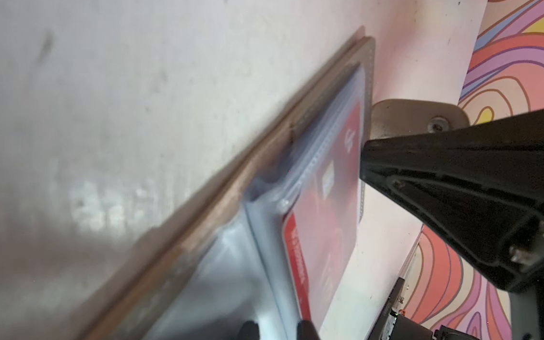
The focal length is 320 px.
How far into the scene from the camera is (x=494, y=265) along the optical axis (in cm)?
13.2

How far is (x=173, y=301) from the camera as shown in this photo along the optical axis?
68 mm

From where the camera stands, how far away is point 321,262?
4.63 inches

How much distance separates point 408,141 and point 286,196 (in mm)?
73

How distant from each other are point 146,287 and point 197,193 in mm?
20

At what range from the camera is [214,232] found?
74 millimetres

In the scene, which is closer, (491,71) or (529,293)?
(529,293)

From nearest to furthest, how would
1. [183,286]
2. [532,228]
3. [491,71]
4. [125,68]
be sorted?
[125,68] → [183,286] → [532,228] → [491,71]

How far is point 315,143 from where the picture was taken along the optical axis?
90 mm

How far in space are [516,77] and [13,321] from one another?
0.738m

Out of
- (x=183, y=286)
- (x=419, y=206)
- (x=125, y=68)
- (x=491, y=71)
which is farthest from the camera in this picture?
(x=491, y=71)

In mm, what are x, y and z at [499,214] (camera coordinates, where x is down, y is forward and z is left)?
(17, 131, -93)

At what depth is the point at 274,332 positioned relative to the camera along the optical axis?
110 millimetres

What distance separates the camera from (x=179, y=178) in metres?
0.065

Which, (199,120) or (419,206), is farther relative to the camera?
(419,206)

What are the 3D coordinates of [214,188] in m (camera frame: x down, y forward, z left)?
(0.004, 0.075, 0.013)

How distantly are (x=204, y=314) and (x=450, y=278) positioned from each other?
76.6 centimetres

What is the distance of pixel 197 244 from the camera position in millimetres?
71

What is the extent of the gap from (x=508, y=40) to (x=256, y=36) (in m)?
0.693

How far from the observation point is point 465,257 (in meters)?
0.140

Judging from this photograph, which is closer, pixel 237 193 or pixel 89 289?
pixel 89 289

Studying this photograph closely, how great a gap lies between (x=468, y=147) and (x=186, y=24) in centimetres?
11.0

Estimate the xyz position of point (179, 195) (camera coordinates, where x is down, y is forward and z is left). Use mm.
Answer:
(5, 67, 19)
